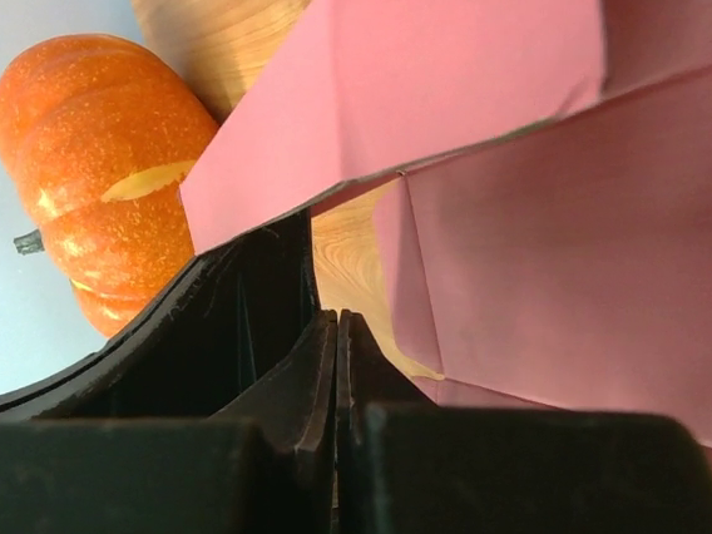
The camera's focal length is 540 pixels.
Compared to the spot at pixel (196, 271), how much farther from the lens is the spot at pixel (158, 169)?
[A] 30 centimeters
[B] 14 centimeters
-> [B]
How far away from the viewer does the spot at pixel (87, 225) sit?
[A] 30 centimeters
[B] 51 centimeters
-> [A]
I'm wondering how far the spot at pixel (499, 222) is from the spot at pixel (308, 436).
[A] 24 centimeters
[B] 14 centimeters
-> [B]
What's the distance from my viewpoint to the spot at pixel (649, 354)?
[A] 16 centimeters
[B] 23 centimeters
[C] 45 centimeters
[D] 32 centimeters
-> [A]
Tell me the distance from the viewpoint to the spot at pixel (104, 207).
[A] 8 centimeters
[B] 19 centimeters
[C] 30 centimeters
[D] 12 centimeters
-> [C]
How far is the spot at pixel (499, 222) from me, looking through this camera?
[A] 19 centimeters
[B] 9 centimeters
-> [A]
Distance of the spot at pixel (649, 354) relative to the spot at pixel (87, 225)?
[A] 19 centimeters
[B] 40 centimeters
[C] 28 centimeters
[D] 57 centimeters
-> [C]
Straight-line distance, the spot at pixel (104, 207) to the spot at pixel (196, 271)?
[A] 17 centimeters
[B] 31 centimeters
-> [A]
